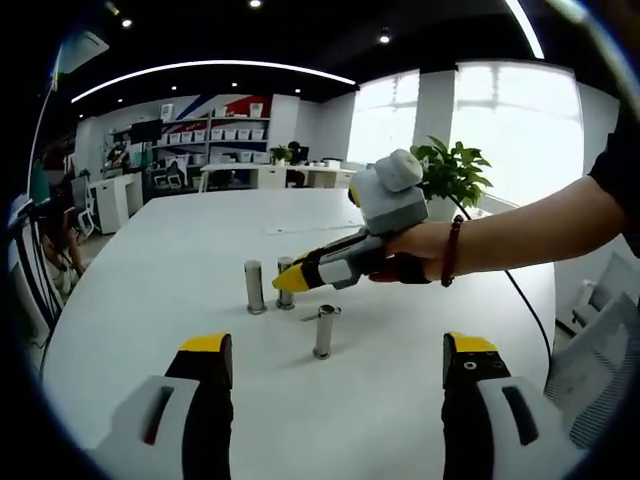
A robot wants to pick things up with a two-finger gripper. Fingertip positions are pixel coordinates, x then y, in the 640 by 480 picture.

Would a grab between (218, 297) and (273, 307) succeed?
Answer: No

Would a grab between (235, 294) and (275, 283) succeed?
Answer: Yes

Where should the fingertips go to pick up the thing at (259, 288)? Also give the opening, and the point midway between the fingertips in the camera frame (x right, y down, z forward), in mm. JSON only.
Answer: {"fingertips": [[235, 280], [274, 294]], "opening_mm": 57, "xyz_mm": [-93, 51, 234]}

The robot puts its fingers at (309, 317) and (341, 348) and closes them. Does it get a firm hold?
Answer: Yes

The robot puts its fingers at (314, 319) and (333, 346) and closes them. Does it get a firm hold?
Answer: Yes

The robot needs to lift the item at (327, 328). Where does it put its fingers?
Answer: [[304, 329], [344, 335]]

